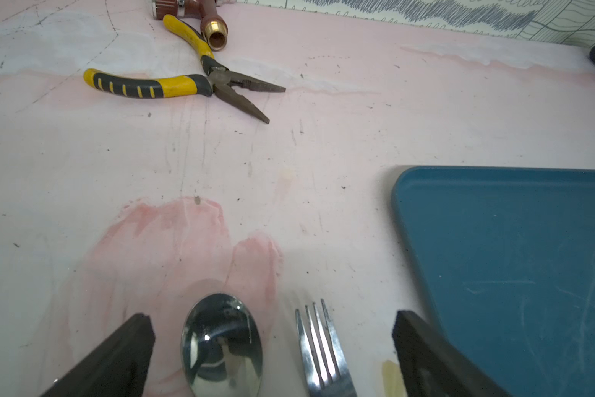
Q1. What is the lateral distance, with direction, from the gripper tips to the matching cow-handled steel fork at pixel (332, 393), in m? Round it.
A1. Roughly 0.03m to the right for the matching cow-handled steel fork at pixel (332, 393).

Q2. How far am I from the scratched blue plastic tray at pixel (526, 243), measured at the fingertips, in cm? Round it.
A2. It measures 20cm.

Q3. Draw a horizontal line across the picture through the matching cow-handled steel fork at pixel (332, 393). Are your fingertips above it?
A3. Yes.

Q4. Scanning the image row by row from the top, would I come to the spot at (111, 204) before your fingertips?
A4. Yes.

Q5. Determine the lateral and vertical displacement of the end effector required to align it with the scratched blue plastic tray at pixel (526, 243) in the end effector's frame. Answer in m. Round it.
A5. In gripper coordinates, pointing the fingers straight at the scratched blue plastic tray at pixel (526, 243) calls for a shift of 0.18m to the right and 0.03m down.

